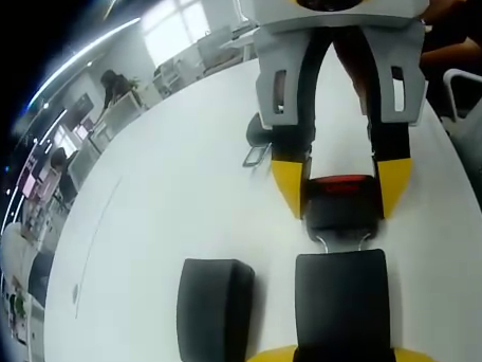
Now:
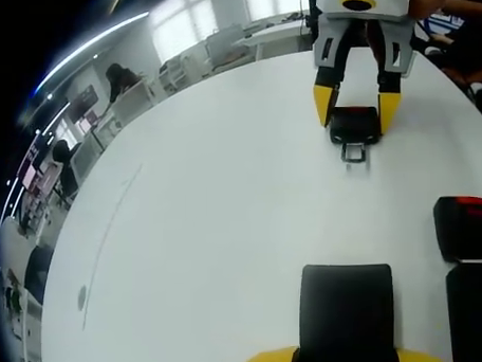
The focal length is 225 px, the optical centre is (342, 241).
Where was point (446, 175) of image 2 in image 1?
[351, 161]
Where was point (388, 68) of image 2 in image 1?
moved
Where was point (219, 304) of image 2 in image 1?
[154, 285]
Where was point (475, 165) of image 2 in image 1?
hidden
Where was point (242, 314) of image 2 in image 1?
[166, 293]
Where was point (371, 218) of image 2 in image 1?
[262, 210]
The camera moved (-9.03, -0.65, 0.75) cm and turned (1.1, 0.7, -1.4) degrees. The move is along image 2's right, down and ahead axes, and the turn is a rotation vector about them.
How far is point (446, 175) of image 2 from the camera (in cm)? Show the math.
Match in image 1: (351, 161)
Lens distortion: too large to triangulate
Depth ≈ 18.9 cm
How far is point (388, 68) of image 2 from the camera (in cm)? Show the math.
Match in image 1: it moved, so can't triangulate
Depth ≈ 16.4 cm
